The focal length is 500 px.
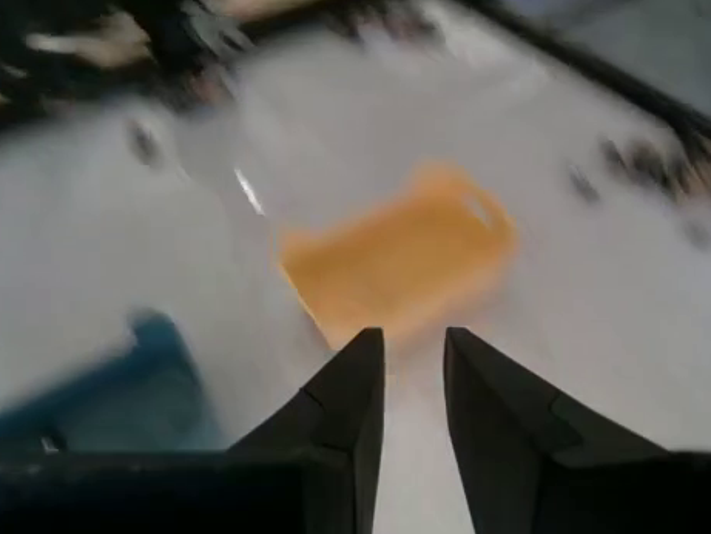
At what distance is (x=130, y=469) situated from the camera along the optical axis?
3.5 cm

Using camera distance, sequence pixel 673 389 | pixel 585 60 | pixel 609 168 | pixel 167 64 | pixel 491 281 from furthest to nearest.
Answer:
pixel 167 64 > pixel 585 60 > pixel 609 168 > pixel 491 281 > pixel 673 389

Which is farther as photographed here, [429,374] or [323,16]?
[323,16]

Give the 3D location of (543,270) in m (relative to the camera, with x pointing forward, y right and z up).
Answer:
(0.388, 0.148, -0.003)

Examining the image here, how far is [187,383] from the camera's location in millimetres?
348

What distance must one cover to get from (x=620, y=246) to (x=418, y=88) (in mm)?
283

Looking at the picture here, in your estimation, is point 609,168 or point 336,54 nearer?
point 609,168

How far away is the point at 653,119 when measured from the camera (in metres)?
0.488

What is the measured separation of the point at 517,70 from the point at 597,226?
9.66 inches

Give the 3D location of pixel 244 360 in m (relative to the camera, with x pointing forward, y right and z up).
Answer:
(0.362, -0.080, -0.067)

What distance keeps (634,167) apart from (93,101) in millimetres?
595

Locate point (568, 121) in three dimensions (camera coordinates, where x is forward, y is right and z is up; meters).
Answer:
(0.498, 0.216, 0.148)

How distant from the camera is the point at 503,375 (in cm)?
7.8

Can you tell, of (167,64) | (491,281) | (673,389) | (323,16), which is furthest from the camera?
(323,16)

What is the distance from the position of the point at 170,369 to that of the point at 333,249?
144 millimetres

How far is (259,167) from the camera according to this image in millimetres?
495

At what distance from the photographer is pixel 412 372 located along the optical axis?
34.4 centimetres

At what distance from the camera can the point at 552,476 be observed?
0.058 m

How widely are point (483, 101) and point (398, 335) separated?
30.4cm

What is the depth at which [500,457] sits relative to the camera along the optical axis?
74 mm

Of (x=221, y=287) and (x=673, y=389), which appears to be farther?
(x=221, y=287)

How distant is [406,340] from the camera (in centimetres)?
35.9

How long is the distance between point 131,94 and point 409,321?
1.501 feet
